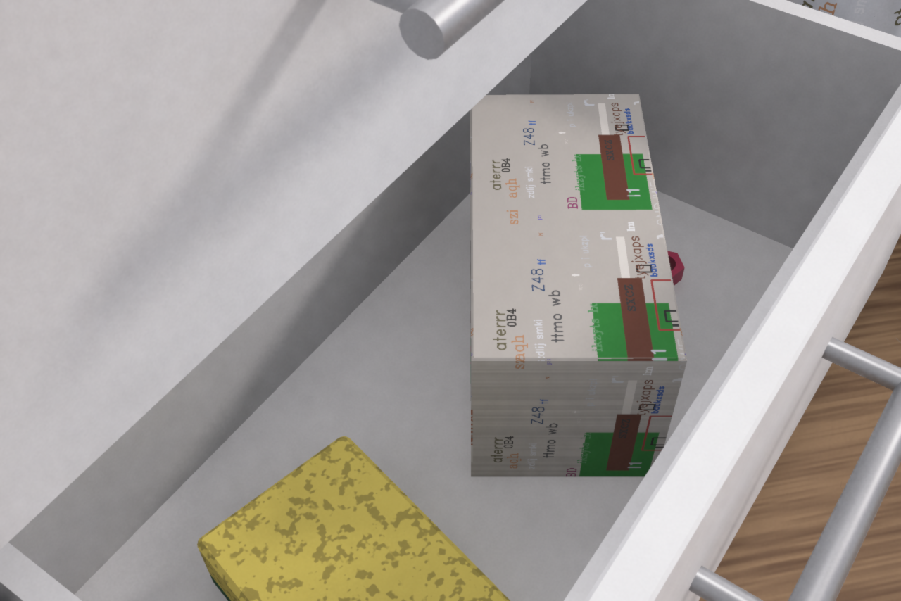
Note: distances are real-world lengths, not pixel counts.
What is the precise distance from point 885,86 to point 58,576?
0.357 metres

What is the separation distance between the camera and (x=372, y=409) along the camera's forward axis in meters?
0.412

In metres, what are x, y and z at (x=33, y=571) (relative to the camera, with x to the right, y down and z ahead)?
(-0.101, 0.066, 0.243)

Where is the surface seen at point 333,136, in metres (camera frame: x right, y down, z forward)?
(-0.028, -0.039, 0.239)

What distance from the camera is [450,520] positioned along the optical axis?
37.9 centimetres

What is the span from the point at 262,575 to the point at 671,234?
0.251m

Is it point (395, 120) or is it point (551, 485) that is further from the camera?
point (551, 485)

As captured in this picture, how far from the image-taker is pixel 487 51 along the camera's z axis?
0.938ft

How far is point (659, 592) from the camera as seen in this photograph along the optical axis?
0.689ft

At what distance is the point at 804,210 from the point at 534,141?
0.443 ft

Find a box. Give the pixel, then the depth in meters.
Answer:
[568, 290], 0.352 meters

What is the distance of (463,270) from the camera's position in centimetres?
46.2

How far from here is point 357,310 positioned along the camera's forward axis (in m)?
0.447

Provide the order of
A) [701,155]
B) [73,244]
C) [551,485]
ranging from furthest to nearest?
1. [701,155]
2. [551,485]
3. [73,244]

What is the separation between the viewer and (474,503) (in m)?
0.383

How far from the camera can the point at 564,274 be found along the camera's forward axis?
0.357 metres

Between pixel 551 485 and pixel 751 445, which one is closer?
pixel 751 445

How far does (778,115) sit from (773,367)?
0.696 feet
